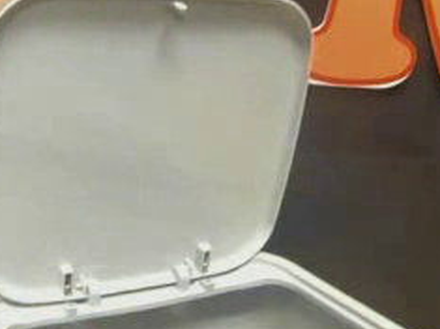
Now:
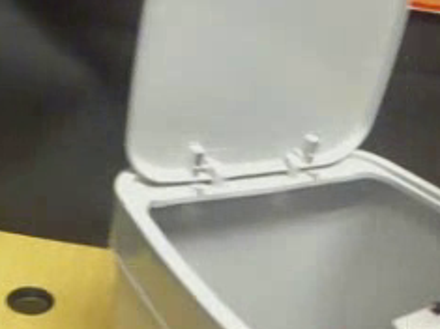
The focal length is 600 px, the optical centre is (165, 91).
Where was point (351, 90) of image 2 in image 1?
[243, 191]
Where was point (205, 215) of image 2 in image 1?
out of view
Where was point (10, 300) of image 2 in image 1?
out of view
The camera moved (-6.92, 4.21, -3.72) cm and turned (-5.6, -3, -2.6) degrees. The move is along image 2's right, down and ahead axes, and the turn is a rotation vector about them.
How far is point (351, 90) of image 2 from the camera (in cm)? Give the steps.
Match in image 1: (243, 191)
Lens distortion: too large to triangulate
Depth ≈ 44.4 cm
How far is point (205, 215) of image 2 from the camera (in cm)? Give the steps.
Match in image 1: out of view, so can't triangulate
Depth ≈ 42.1 cm
